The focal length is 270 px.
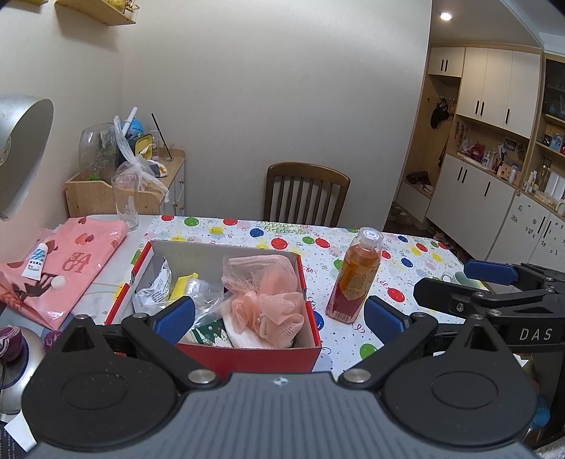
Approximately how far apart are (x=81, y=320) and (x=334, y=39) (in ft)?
4.733

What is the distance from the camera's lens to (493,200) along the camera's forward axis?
1761mm

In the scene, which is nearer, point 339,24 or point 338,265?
point 338,265

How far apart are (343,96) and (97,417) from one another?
56.73 inches

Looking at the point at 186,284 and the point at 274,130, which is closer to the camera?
the point at 186,284

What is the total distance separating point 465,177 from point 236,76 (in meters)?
2.253

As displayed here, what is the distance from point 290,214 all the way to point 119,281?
1.106m

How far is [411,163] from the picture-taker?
118.49 inches

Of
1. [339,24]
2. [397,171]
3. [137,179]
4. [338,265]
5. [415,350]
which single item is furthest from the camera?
[397,171]

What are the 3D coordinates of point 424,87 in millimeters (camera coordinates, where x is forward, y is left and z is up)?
(2506, -1761, 1791)

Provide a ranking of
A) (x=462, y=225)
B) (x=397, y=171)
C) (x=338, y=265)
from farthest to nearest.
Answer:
(x=462, y=225) → (x=397, y=171) → (x=338, y=265)

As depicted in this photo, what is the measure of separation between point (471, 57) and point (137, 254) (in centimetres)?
314.8

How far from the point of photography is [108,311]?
394 mm

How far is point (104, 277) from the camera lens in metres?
0.463

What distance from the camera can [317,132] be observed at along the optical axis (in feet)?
4.230

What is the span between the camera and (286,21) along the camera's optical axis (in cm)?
96.3

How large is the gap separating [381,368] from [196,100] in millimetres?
1307

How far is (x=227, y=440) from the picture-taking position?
0.122ft

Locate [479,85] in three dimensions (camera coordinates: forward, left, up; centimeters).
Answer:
(170.3, -193.4, 144.7)

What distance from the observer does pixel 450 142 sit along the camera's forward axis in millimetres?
2280

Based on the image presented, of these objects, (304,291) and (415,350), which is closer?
(415,350)

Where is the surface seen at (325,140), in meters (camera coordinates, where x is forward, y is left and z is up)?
(1.317, -0.234, 0.495)

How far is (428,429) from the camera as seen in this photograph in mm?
34
